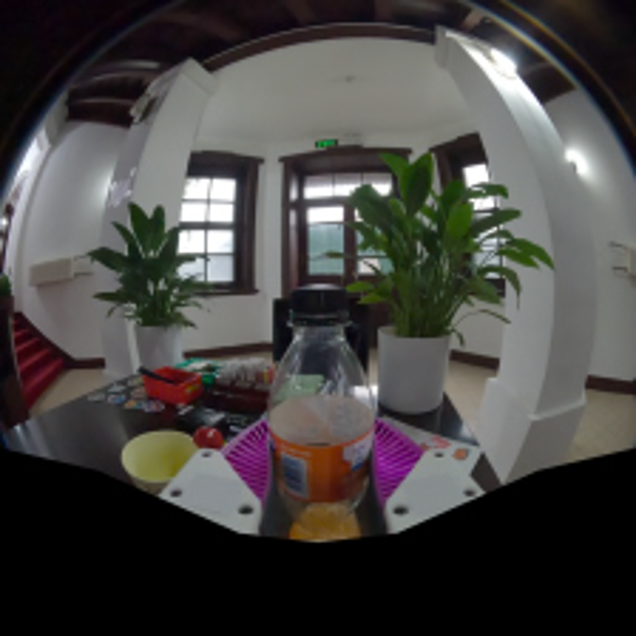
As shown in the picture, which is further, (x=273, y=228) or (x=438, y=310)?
(x=273, y=228)

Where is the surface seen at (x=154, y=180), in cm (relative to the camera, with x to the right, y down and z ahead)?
(-105.7, -87.4, 113.0)

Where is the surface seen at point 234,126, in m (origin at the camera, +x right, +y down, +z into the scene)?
(-1.173, -2.615, 2.481)

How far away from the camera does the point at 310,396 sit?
0.313ft

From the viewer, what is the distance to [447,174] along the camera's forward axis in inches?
102.74

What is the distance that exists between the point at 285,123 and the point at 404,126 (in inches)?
65.37

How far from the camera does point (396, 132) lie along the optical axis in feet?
8.927

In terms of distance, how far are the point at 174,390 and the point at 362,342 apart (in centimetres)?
76.2

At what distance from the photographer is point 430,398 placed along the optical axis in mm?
448

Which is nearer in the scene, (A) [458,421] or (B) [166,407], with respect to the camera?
(A) [458,421]

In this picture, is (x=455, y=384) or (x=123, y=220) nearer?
(x=123, y=220)

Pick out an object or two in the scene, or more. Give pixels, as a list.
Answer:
- clear plastic bottle (322, 432)
- dark desk (86, 432)

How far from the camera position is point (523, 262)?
0.375 m

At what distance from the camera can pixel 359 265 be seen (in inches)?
141.62

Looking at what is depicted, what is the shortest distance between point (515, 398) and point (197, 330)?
3375 millimetres

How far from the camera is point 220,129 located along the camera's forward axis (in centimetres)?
247.8

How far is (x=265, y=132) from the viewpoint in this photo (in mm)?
2784

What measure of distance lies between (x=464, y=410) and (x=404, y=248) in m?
1.929
